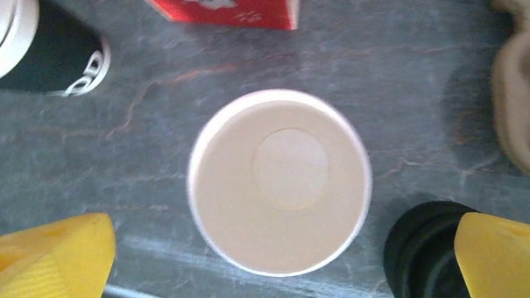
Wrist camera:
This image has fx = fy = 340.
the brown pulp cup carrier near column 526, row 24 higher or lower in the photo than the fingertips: Higher.
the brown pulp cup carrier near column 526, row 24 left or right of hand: Right.
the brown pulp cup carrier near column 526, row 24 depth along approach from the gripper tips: 15.3 cm.
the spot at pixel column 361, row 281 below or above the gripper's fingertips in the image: Below.
